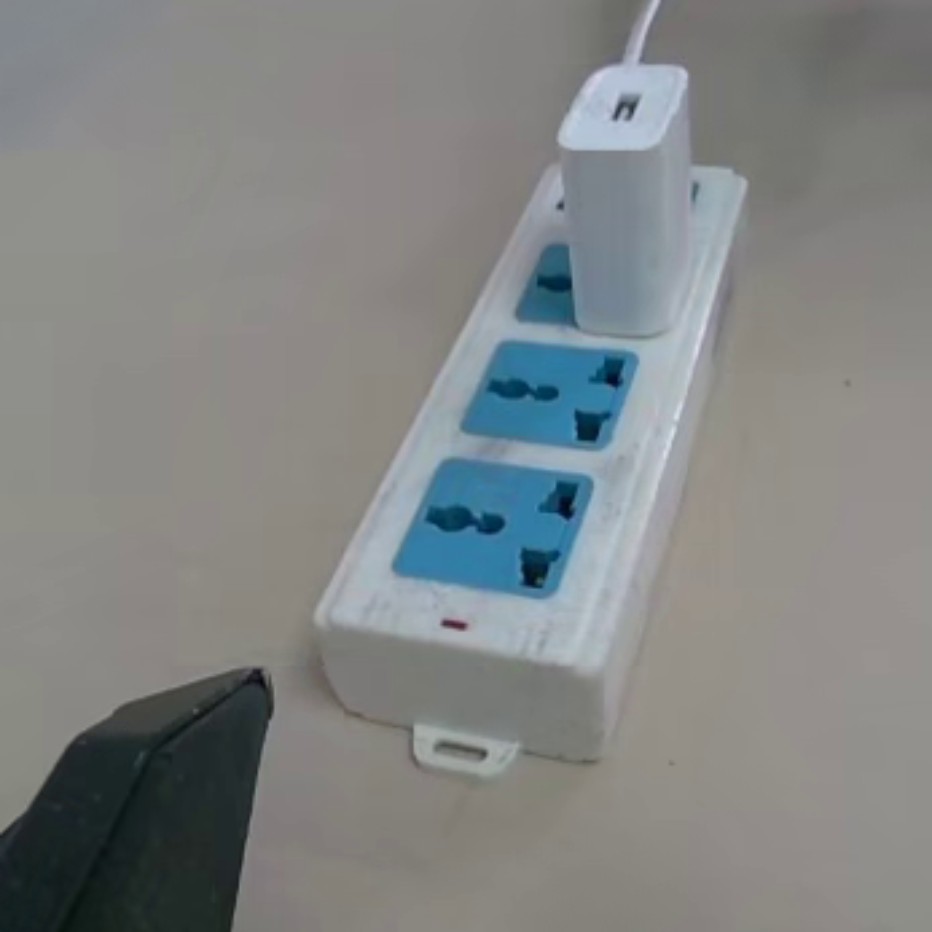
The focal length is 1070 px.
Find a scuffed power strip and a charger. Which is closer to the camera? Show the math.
Scuffed power strip: at (482, 611), depth: about 19.2 cm
Charger: at (627, 124), depth: about 21.2 cm
Depths: 19.2 < 21.2
Closer: scuffed power strip
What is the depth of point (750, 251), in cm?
30.9
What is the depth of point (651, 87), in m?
0.22
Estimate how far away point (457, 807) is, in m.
0.20
